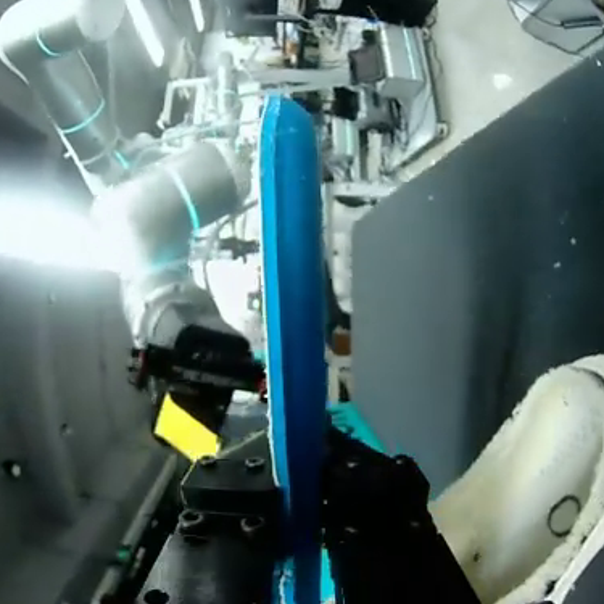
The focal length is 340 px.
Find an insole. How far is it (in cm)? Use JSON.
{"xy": [289, 361], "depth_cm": 7.3}
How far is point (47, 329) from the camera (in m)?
2.778
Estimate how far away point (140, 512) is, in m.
3.585
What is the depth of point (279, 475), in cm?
7.6
